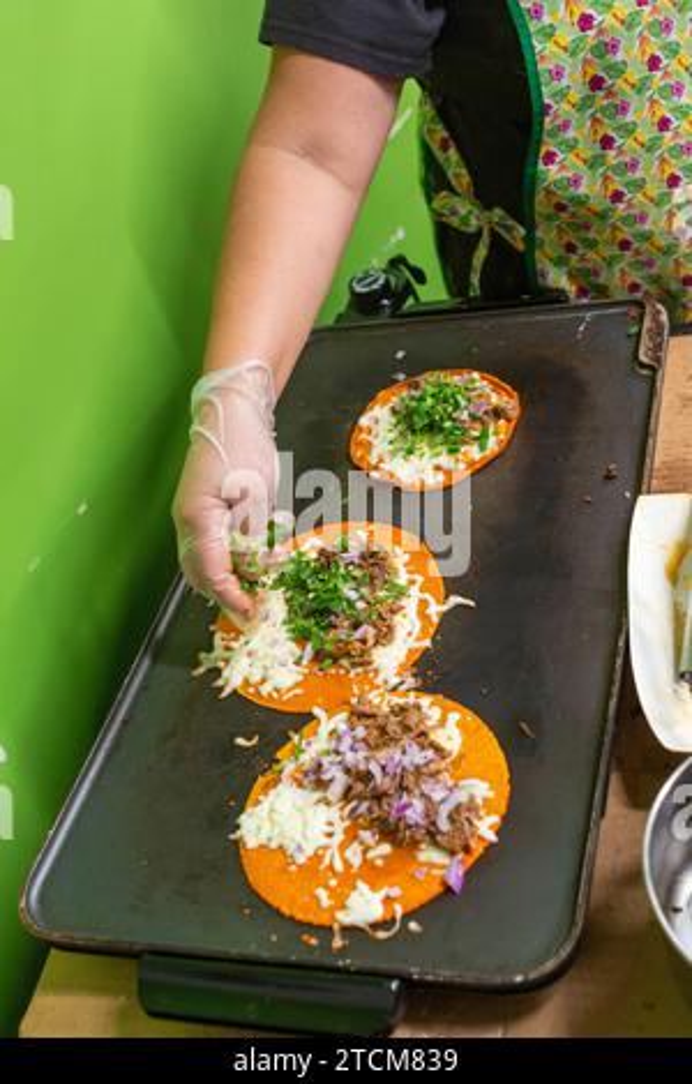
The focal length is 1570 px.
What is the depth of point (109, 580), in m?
1.052
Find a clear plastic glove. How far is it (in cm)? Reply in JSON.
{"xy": [227, 478], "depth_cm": 97.4}
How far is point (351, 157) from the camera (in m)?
1.004
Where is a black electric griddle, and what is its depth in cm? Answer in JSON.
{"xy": [480, 656], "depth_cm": 94.5}
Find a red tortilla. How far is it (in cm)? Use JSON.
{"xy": [400, 861], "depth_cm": 85.8}
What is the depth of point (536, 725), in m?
0.897
